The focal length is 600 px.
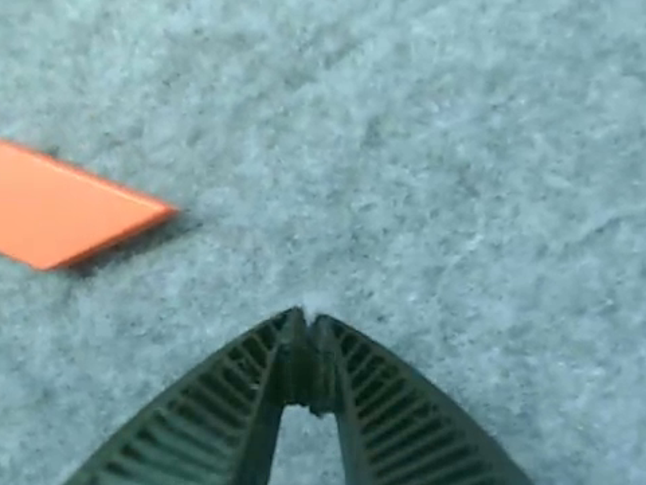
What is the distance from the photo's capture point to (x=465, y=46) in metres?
0.136

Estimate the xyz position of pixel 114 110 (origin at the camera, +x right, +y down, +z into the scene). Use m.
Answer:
(-0.052, -0.033, 0.152)

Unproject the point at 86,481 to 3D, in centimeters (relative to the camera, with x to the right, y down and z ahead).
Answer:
(-3.1, 3.1, 8.3)

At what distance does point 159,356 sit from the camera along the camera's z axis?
0.153m

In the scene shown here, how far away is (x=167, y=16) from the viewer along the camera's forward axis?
0.148 metres

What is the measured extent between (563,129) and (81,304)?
0.405ft

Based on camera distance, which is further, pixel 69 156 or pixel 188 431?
pixel 69 156

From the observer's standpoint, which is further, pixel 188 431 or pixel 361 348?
pixel 361 348

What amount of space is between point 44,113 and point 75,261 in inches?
1.50

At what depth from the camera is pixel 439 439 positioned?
0.299 ft

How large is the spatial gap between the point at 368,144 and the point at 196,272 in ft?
0.172

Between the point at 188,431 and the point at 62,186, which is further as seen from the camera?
the point at 62,186

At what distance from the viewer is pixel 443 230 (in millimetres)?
139

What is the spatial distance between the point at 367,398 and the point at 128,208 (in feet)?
0.242

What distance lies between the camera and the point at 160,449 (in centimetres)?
9.0

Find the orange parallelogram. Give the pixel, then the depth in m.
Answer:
[32,200], 0.147 m

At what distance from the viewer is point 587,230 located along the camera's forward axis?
13.4cm

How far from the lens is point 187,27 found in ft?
0.482
